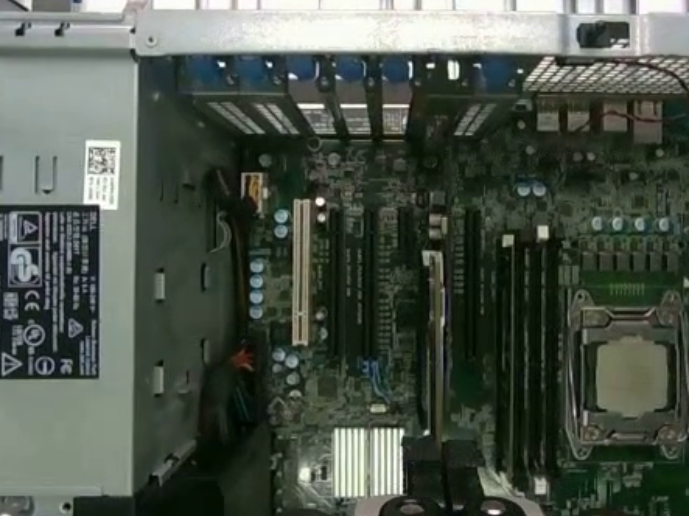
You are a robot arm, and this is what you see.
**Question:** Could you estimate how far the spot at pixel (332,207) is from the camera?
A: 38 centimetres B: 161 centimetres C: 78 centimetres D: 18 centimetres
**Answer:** A

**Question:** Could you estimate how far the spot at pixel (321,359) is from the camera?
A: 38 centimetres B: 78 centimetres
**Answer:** A

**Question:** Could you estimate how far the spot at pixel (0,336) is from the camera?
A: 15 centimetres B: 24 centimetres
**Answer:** B

